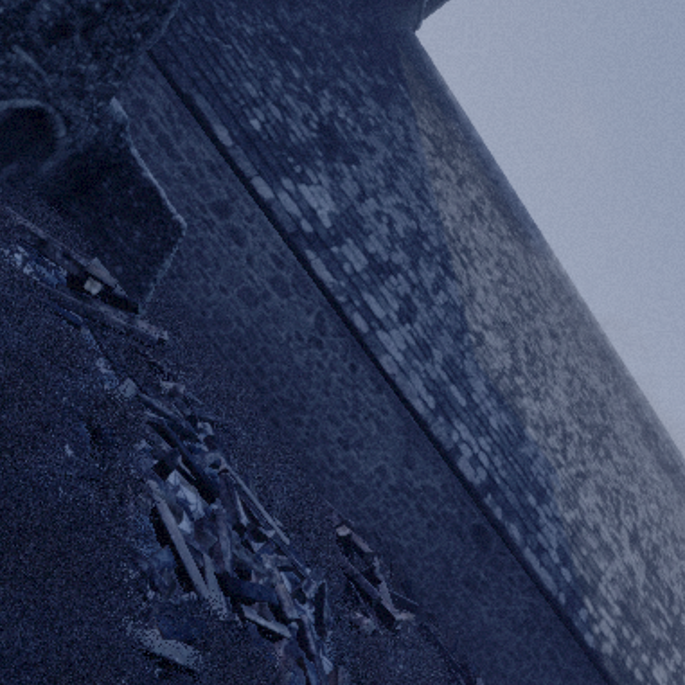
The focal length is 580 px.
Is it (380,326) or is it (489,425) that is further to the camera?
(489,425)

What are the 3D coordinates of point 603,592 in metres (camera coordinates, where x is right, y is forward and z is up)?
(6.16, 12.56, -5.89)

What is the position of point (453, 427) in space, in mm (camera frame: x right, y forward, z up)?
(2367, 11790, -1803)

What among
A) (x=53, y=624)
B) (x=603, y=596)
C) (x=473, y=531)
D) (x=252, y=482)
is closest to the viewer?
(x=53, y=624)

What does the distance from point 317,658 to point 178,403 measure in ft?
12.7

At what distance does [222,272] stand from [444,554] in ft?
24.0

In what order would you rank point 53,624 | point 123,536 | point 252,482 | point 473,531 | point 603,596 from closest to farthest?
point 53,624
point 123,536
point 252,482
point 473,531
point 603,596

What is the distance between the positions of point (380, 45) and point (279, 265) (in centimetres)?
806

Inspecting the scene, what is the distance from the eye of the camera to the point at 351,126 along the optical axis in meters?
13.8

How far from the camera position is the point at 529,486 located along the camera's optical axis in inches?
492

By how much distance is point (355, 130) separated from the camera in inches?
546

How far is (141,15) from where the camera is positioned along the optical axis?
275 inches

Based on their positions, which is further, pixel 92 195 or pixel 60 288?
pixel 92 195

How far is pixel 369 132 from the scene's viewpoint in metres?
14.2

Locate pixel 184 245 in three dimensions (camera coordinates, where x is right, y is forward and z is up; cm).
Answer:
(-294, 1144, 176)

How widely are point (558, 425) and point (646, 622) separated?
211 inches

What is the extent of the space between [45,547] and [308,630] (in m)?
4.24

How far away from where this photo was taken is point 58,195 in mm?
8836

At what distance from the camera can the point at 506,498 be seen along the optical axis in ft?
38.9

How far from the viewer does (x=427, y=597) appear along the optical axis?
1168 cm

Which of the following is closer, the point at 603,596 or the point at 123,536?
the point at 123,536

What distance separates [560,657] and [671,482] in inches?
329

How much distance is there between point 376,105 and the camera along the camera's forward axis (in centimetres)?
1484
